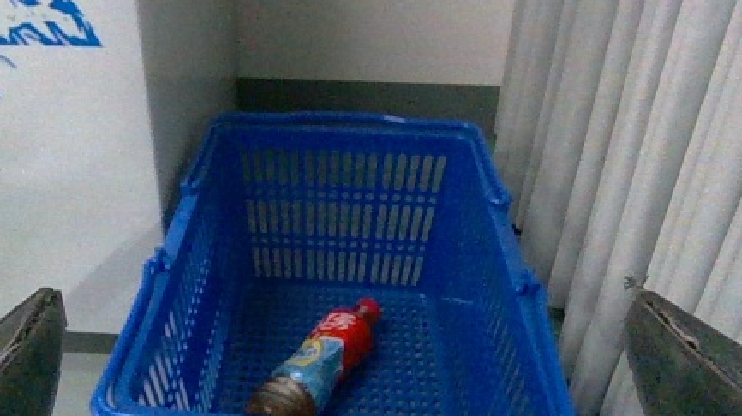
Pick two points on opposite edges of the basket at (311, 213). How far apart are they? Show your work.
Actual span ~ 32.3 cm
Opposite edges: (119, 338), (552, 338)
Span in pixels = 552 - 119 = 433 px
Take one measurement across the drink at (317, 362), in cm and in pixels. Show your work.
Actual span ~ 5.4 cm
Opposite edges: (300, 347), (338, 382)
Span in pixels = sqrt((338 - 300)**2 + (382 - 347)**2) = 52 px
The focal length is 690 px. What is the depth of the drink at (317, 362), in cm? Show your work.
Distance from the camera = focal length * actual span / span in pixels = 690 * 5.4 / 52 = 71.7 cm
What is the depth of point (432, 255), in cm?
84.9
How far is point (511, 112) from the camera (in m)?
0.948
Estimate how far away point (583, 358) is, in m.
0.724
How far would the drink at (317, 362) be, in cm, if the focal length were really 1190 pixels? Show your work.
Distance from the camera = focal length * actual span / span in pixels = 1190 * 5.4 / 52 = 123.6 cm
